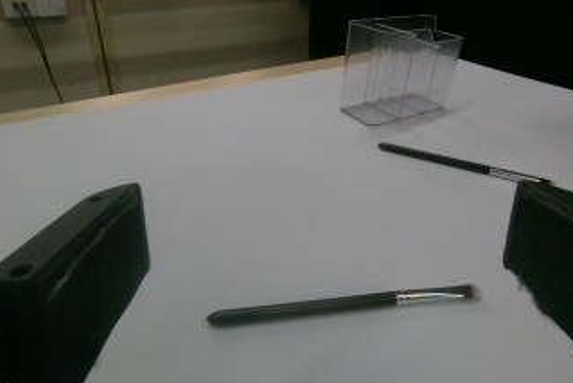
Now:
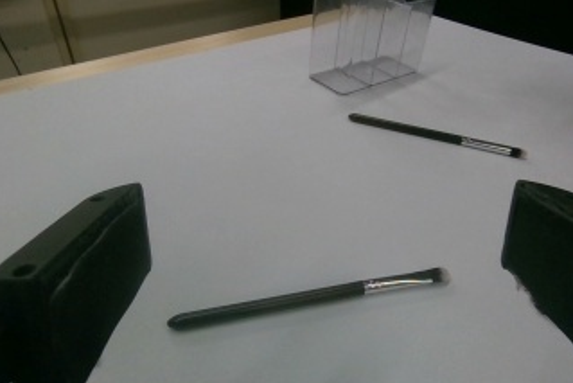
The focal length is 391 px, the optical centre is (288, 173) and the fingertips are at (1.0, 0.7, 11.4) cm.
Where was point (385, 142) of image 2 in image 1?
[413, 170]
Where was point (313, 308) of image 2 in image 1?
[345, 314]
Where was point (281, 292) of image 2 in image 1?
[314, 297]
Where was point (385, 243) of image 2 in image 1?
[415, 259]
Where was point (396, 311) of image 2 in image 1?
[427, 322]
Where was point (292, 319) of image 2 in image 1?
[325, 323]
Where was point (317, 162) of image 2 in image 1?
[347, 184]
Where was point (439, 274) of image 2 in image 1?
[470, 290]
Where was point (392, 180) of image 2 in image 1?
[421, 203]
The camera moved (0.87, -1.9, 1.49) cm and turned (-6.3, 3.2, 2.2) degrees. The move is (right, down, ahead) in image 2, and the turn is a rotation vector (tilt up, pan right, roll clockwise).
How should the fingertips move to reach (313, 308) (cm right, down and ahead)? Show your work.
Match in image 1: (345, 314)
Lens distortion: small
Without the rotation = (345, 314) rotated by (6.3, -3.2, -2.2) degrees = (326, 265)
Disparity in y = 265 - 308 = -43 px
Pixels from centre = 265 - 173 = 92 px
Depth = (focal length * move down - pixels from centre * move ahead) / disparity = (391 * (-1.9) - 92 * 1.49) / (-43) = (-742.9 - 137.08) / (-43) = -879.98 / (-43) = 20.5 cm
Right of the camera = (x - centre x) * depth / focal length = (313 - 288) * 20.5 / 391 = 1.3 cm
Down from the camera = (y - centre y) * depth / focal length = (308 - 173) * 20.5 / 391 = 7.1 cm
Offset = (right, down, depth) - fingertips = (1.3, 7.1, 20.5) - (1.0, 0.7, 11.4) = (0.3, 6.4, 9.1) cm
Between the fingers? no
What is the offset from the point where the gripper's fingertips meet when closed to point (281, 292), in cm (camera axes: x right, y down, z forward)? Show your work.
Match in image 1: (314, 297)
Lens distortion: small
Without the rotation = (314, 297) rotated by (6.3, -3.2, -2.2) degrees = (295, 250)
Disparity in y = 250 - 292 = -42 px
Pixels from centre = 250 - 173 = 77 px
Depth = (focal length * move down - pixels from centre * move ahead) / disparity = (391 * (-1.9) - 77 * 1.49) / (-42) = (-742.9 - 114.73) / (-42) = -857.63 / (-42) = 20.4 cm
Right of the camera = (x - centre x) * depth / focal length = (281 - 288) * 20.4 / 391 = -0.4 cm
Down from the camera = (y - centre y) * depth / focal length = (292 - 173) * 20.4 / 391 = 6.2 cm
Offset = (right, down, depth) - fingertips = (-0.4, 6.2, 20.4) - (1.0, 0.7, 11.4) = (-1.4, 5.5, 9.0) cm
Between the fingers? no
